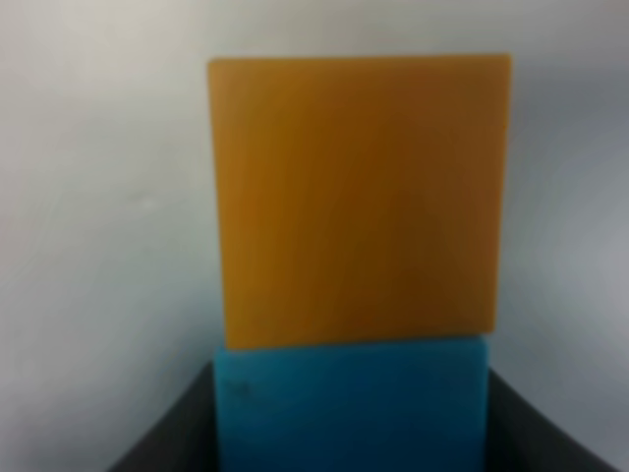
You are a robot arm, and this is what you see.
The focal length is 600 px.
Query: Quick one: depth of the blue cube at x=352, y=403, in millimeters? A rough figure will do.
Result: That's 92 mm.
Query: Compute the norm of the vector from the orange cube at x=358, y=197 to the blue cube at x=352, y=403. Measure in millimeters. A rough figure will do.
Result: It comes to 32 mm.
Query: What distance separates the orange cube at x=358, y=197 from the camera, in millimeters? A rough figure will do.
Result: 84 mm, roughly.
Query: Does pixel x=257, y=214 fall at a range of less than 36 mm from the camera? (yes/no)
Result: No
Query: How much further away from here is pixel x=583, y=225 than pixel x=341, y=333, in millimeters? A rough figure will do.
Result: Roughly 42 mm.
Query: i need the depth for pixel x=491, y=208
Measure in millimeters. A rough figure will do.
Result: Roughly 88 mm from the viewpoint.
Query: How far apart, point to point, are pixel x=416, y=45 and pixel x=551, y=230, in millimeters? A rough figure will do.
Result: I'd say 50 mm.
